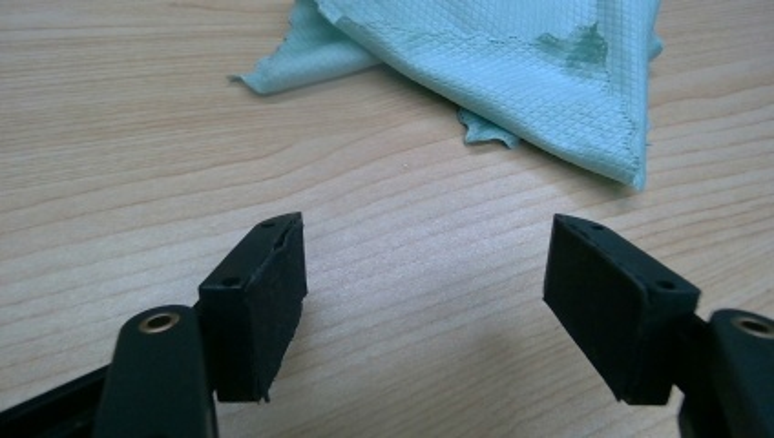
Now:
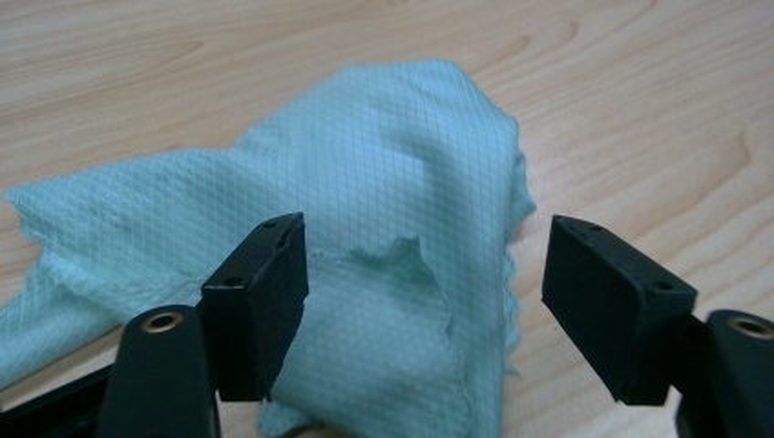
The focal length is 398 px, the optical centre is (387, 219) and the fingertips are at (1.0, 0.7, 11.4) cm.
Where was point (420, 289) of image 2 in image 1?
[592, 61]
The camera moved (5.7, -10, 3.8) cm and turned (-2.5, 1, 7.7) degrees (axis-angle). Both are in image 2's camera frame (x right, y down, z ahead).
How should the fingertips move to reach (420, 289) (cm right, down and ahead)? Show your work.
In image 1: (592, 61)
Lens distortion: small
With the camera's turn undone = (592, 61) rotated by (2.5, -1, -7.7) degrees = (563, 16)
Disparity in y = 16 − 289 = -273 px
Pixels from centre = 16 − 219 = -203 px
Depth = (focal length × move down − pixels from centre × move ahead) ÷ disparity = (398 × (-10) − (-203) × 3.8) ÷ (-273) = (-3980 − (-771.4)) ÷ (-273) = -3208.6 ÷ (-273) = 11.8 cm
Right of the camera = (x − centre x) × depth ÷ focal length = (420 − 387) × 11.8 ÷ 398 = 1.0 cm
Down from the camera = (y − centre y) × depth ÷ focal length = (289 − 219) × 11.8 ÷ 398 = 2.1 cm
Offset = (right, down, depth) − fingertips = (1.0, 2.1, 11.8) − (1.0, 0.7, 11.4) = (0.0, 1.4, 0.4) cm
If I closed now, would that point be between the fingertips? maybe
